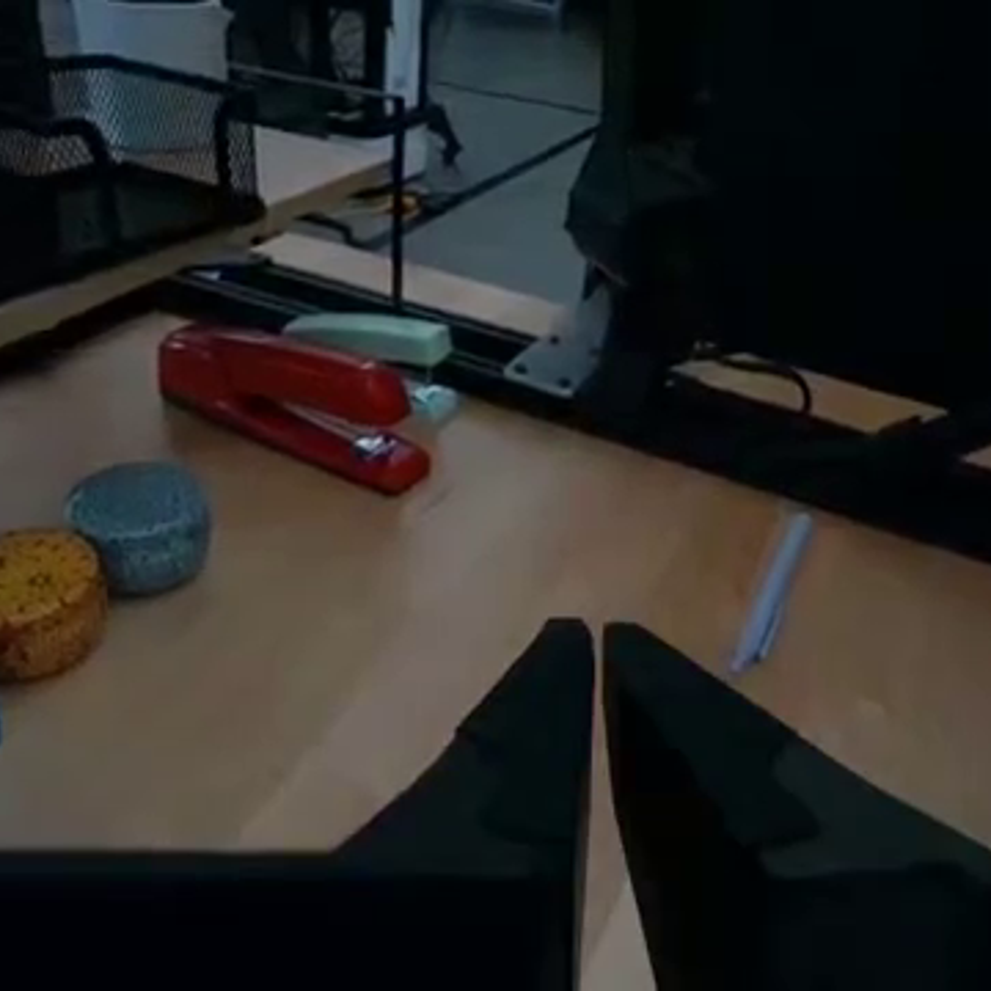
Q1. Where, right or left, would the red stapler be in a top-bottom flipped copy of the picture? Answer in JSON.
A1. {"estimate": "left"}

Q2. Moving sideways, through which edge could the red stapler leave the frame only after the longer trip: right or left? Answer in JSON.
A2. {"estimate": "right"}

